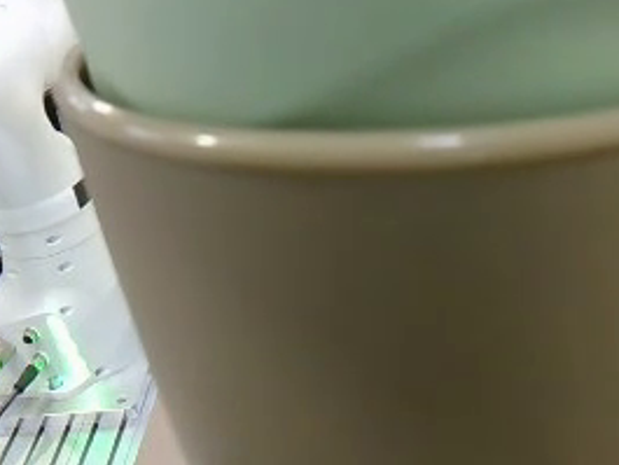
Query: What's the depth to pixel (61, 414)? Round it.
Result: Depth: 32 in.
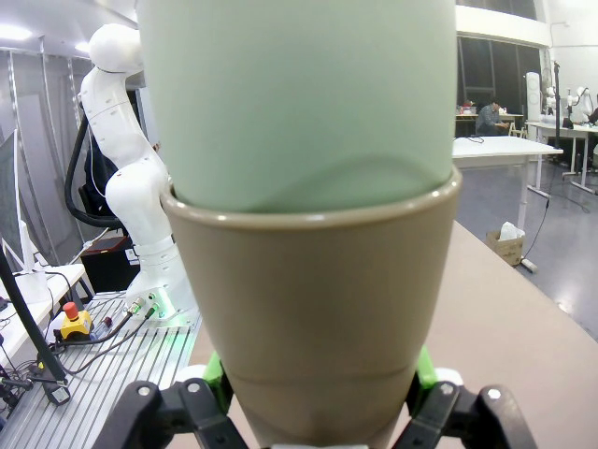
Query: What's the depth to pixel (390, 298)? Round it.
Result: Depth: 3 in.
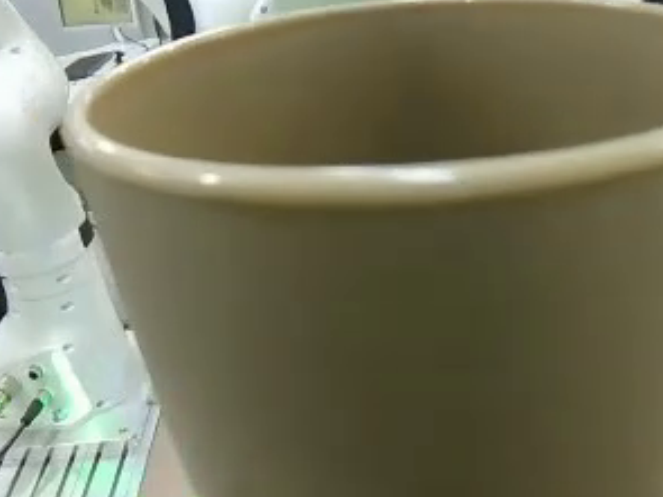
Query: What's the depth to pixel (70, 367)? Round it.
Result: Depth: 33 in.
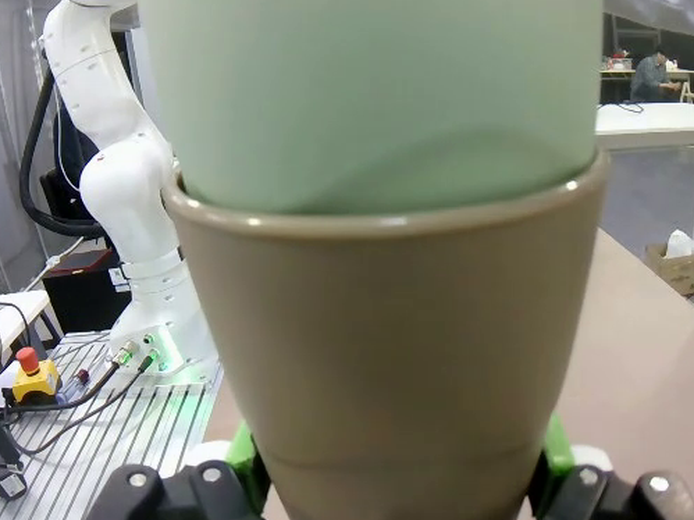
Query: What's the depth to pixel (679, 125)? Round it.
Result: Depth: 62 in.
